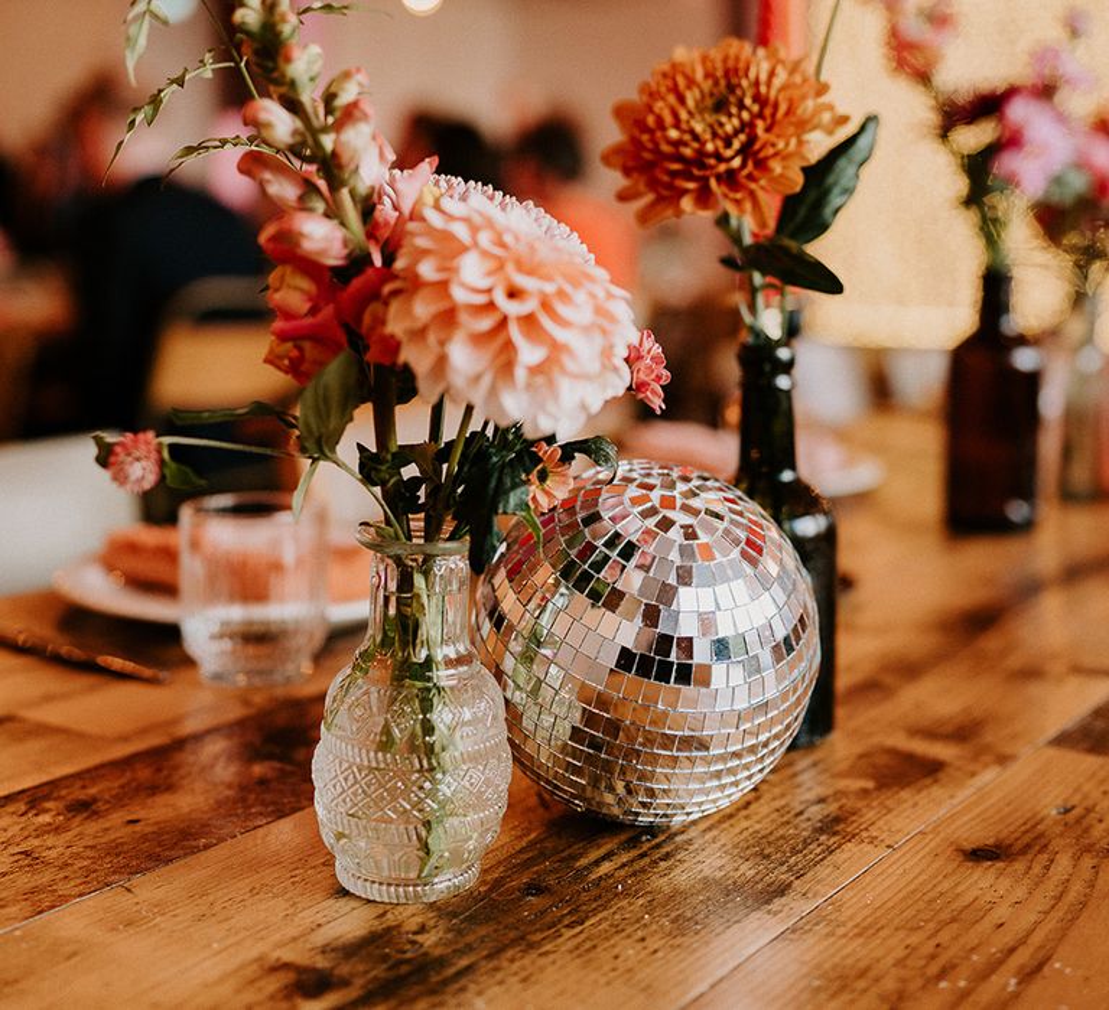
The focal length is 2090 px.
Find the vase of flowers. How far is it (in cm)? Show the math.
Location: (770, 222)
Edge pixels: (724, 44), (828, 730)
Apparent span = √((828 - 724)² + (730 - 44)²) = 694 px
Real span ≈ 30.7 cm
Depth = focal length · real span / apparent span = 2090 · 30.7 / 694 = 92.5 cm
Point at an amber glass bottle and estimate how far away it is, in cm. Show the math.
Location: (790, 502)
Edge pixels: (755, 341), (831, 730)
Apparent span = √((831 - 755)² + (730 - 341)²) = 396 px
Real span ≈ 18.7 cm
Depth = focal length · real span / apparent span = 2090 · 18.7 / 396 = 98.7 cm
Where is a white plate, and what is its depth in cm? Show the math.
Location: (153, 603)
Edge pixels: (52, 583), (364, 618)
Apparent span = √((364 - 52)² + (618 - 583)²) = 314 px
Real span ≈ 18.0 cm
Depth = focal length · real span / apparent span = 2090 · 18.0 / 314 = 119.8 cm
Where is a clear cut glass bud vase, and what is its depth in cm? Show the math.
Location: (413, 735)
Edge pixels: (405, 899), (422, 544)
Apparent span = √((422 - 405)² + (899 - 544)²) = 355 px
Real span ≈ 13.9 cm
Depth = focal length · real span / apparent span = 2090 · 13.9 / 355 = 81.8 cm
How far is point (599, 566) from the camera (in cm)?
86.1
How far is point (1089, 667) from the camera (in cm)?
115.5
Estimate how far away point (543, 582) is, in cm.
86.9
